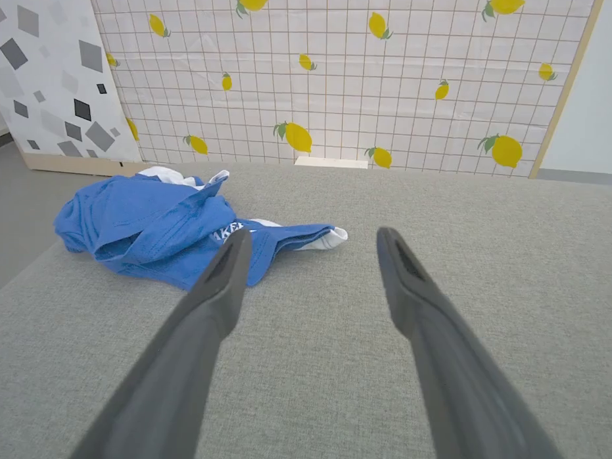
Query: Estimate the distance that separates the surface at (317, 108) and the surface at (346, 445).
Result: Roughly 84.3 cm
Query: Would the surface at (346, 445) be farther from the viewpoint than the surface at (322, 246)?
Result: No
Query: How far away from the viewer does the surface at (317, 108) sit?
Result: Roughly 88.8 cm
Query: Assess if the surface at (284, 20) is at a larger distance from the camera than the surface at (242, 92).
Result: No
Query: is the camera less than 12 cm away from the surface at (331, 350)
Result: No
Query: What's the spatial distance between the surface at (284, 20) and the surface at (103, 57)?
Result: Roughly 55.9 cm
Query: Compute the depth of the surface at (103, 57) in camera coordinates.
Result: Roughly 89.6 cm
